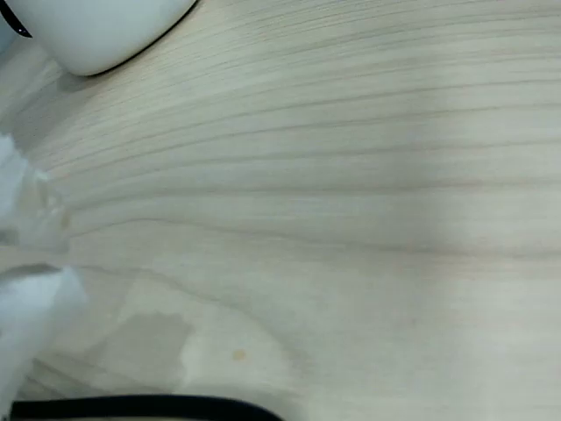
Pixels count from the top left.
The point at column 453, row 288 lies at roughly 73 mm from the camera.
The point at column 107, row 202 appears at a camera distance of 127 mm.
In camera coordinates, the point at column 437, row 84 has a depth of 100 mm.
